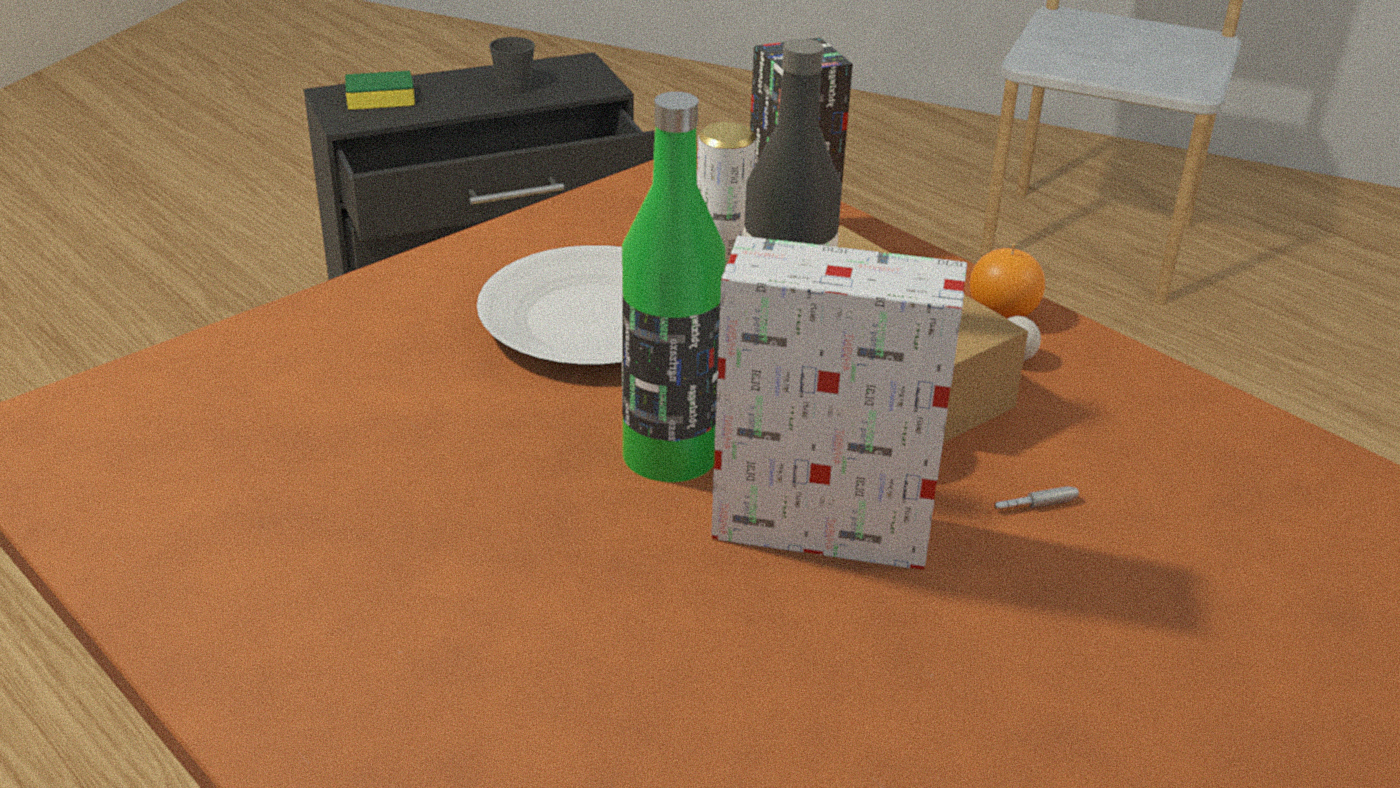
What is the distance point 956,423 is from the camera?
1.212m

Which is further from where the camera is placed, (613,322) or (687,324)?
(613,322)

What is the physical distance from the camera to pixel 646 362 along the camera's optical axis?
1104 mm

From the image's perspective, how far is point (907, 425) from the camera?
101.5 cm

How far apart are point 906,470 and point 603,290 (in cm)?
45.3

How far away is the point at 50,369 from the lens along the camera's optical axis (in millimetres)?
2848

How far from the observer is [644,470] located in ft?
3.809

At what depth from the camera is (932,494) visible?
1.043 m

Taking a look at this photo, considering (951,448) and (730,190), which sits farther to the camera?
(730,190)

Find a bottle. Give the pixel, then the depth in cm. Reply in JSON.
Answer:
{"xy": [671, 310], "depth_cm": 107.3}

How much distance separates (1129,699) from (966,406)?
305 mm

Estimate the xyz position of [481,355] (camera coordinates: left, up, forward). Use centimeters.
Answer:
(19.1, 3.4, 130.4)

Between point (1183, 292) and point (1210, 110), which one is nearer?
point (1210, 110)

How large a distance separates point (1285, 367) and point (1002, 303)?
185.4 centimetres

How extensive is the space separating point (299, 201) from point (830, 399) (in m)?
2.674

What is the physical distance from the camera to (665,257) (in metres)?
1.054

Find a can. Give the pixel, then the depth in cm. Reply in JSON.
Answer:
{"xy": [726, 176], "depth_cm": 138.0}

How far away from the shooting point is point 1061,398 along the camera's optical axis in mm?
1272

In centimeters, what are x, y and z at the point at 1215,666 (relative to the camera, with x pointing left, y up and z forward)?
(-34.8, -18.4, 100.8)
